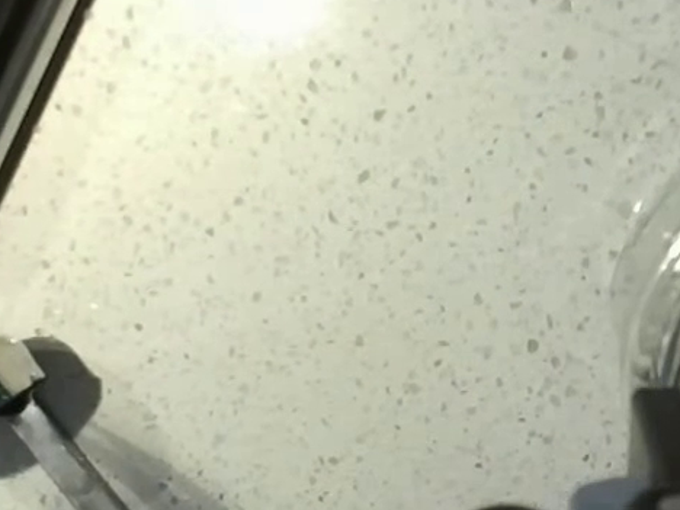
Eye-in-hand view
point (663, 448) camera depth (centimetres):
14
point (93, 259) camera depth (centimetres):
37
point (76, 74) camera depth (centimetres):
36
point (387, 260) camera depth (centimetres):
35
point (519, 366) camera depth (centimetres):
34
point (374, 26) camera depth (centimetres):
34
